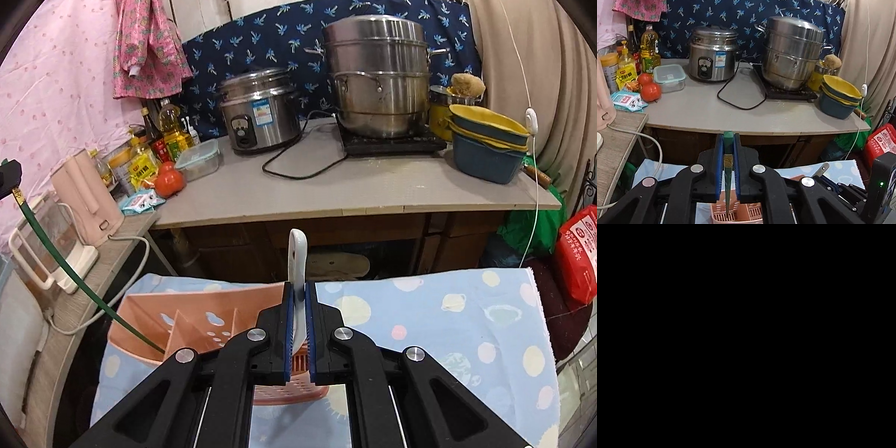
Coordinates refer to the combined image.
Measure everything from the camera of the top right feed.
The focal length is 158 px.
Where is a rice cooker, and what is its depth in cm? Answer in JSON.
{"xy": [713, 53], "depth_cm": 69.4}
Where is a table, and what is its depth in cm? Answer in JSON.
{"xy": [753, 115], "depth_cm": 60.7}
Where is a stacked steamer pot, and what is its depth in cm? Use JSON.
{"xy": [792, 53], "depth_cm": 61.0}
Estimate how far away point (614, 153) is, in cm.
33.7
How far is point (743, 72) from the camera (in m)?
0.960
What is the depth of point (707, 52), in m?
0.690
